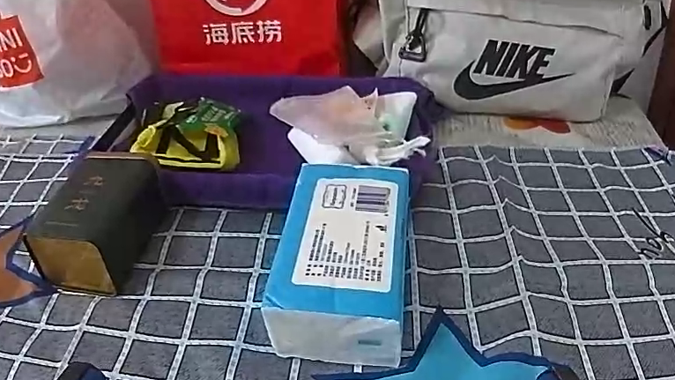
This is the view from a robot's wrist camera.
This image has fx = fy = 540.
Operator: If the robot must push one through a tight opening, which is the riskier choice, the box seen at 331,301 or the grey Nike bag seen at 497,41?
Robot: the grey Nike bag
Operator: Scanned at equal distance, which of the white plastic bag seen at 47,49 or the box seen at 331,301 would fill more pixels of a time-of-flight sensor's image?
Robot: the white plastic bag
